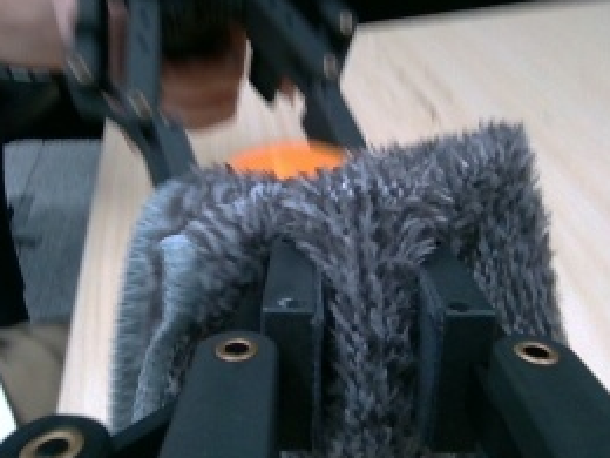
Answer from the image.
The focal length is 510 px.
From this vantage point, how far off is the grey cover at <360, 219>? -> 8.4 cm from the camera.
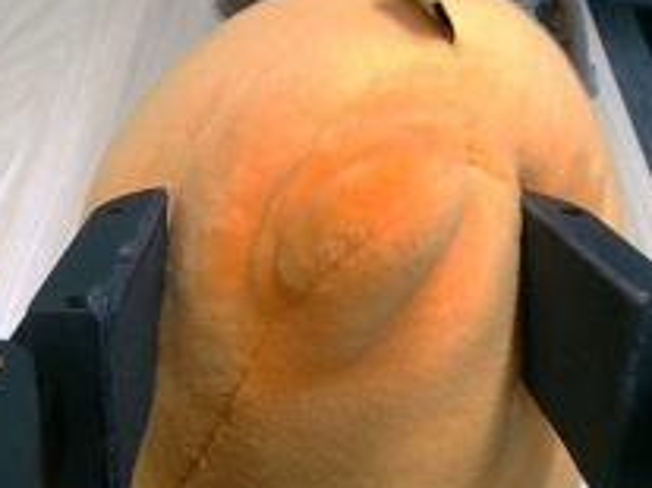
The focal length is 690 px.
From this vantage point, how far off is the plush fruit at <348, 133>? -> 10.3 cm from the camera.
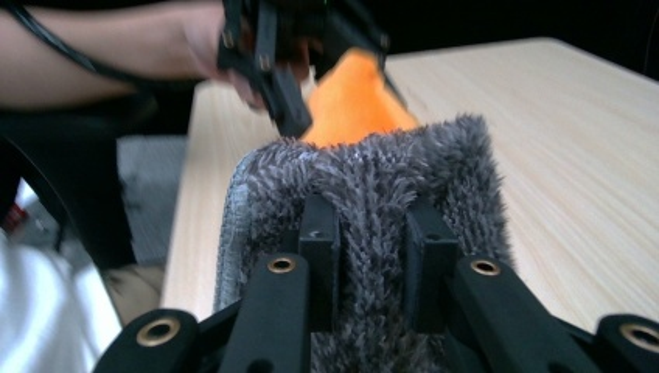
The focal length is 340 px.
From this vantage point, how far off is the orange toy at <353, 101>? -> 15.1 cm from the camera.
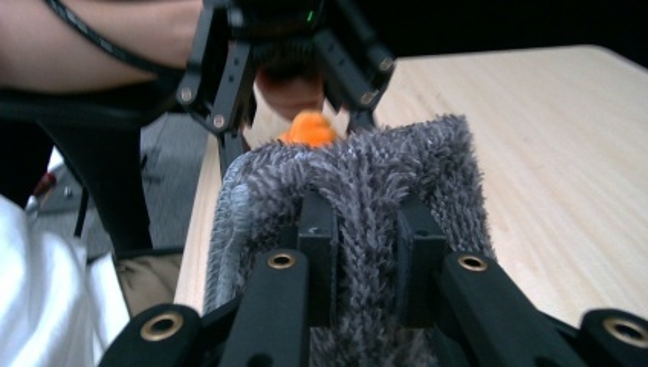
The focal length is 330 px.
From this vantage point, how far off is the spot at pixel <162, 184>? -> 129.1 cm from the camera.
